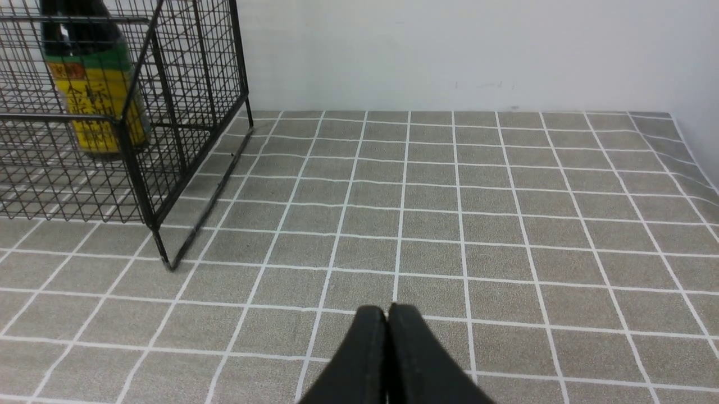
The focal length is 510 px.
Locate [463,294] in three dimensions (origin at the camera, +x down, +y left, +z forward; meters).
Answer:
(0.059, -0.066, 0.358)

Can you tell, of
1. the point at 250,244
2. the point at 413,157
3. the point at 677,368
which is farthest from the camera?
the point at 413,157

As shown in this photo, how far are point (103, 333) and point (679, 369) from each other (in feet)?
1.188

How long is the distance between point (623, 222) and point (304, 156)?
0.979 ft

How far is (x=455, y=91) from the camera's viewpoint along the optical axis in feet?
1.901

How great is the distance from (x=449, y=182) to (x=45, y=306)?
335 millimetres

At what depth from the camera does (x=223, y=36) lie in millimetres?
511

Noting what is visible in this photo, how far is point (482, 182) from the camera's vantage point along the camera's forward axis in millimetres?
476

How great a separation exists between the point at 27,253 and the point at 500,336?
364 mm

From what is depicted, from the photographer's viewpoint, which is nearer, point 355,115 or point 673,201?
point 673,201

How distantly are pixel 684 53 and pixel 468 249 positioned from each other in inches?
14.02

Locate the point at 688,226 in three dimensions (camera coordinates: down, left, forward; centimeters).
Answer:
(1.2, -26.1, 41.9)

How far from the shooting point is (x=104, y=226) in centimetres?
42.8

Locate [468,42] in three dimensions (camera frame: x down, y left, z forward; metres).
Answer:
(-0.180, -0.104, 0.544)

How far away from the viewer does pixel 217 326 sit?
1.106ft

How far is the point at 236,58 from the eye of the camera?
522 mm

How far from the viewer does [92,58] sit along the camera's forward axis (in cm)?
39.9

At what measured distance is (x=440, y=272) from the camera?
1.238 ft

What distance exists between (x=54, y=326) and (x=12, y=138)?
29.7 cm

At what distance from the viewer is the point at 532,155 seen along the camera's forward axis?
20.17 inches

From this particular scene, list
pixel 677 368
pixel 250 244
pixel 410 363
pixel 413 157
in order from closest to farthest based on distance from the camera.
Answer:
1. pixel 410 363
2. pixel 677 368
3. pixel 250 244
4. pixel 413 157

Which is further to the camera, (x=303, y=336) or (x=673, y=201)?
(x=673, y=201)

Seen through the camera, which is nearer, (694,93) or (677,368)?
(677,368)
